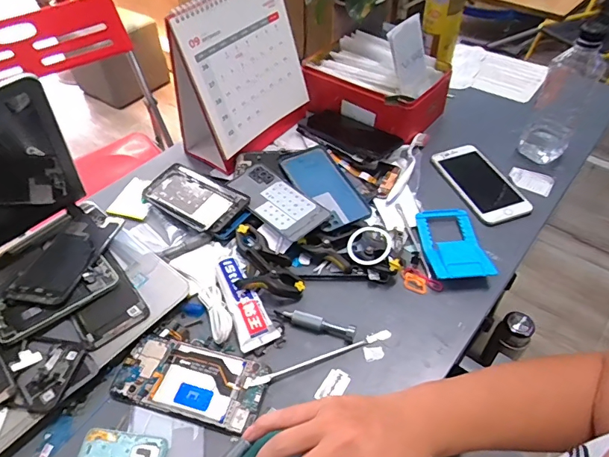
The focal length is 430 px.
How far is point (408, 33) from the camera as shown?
673 millimetres

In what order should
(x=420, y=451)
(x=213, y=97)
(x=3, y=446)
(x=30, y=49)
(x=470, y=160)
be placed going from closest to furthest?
(x=420, y=451) → (x=3, y=446) → (x=213, y=97) → (x=470, y=160) → (x=30, y=49)

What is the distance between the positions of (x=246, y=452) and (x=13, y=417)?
23.1 centimetres

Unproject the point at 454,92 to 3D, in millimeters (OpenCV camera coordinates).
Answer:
(278, -252, 799)

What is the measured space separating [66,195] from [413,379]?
512 millimetres

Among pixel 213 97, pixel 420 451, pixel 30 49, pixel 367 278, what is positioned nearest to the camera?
pixel 420 451

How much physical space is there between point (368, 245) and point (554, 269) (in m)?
1.126

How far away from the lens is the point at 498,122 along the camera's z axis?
0.758 metres

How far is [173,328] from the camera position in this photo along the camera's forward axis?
0.497 metres

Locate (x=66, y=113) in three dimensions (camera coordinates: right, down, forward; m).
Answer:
(-1.198, -0.579, 2.174)

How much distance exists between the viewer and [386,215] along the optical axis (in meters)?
0.592

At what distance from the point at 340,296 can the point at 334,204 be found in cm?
13.4

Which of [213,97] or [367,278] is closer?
[367,278]

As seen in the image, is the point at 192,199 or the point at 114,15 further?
the point at 114,15

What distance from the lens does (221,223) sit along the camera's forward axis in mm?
575

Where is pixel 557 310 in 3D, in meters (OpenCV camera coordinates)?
(0.768, 0.248, 1.311)

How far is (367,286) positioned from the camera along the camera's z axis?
0.529 meters

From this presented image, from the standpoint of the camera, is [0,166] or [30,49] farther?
[30,49]

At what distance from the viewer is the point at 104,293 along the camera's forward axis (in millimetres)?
503

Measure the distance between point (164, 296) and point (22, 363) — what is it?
15.2 cm

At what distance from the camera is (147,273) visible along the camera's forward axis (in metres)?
0.530

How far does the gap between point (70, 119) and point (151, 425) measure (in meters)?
2.116

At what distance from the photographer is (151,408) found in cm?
43.5
